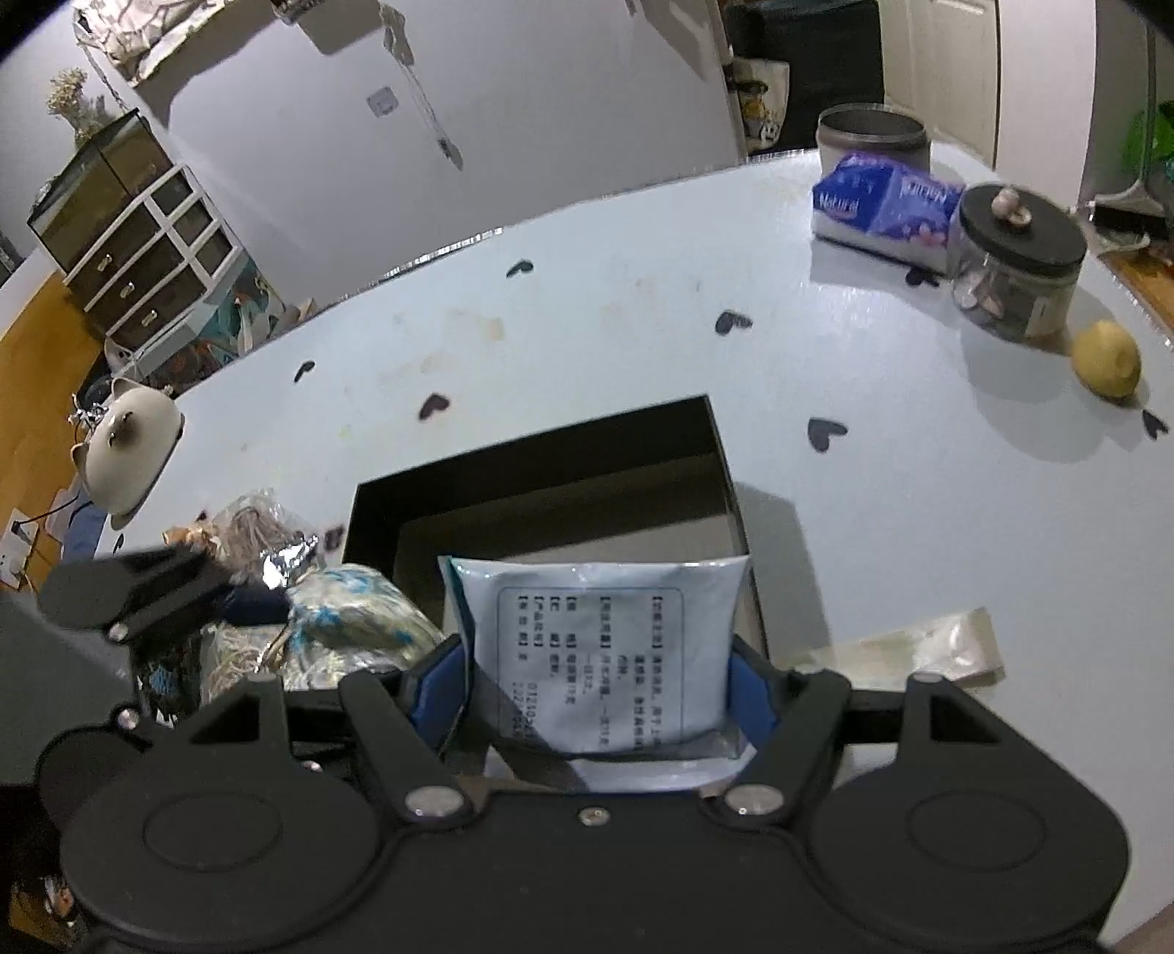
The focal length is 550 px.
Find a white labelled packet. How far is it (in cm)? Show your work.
Location: (588, 657)
Edge pixels: (472, 656), (728, 655)
Span in pixels = √((728 - 472)² + (656 - 655)²) = 256 px
True span ≈ 6.2 cm
Distance = focal length · true span / span in pixels = 550 · 6.2 / 256 = 13.3 cm
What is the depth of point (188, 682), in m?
0.316
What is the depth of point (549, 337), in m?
0.410
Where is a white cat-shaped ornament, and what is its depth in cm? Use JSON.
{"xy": [136, 448], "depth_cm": 49.5}
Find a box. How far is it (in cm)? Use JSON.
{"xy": [633, 485], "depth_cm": 29.4}
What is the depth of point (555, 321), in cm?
41.9
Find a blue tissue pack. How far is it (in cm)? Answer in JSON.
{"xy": [874, 203], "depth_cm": 32.6}
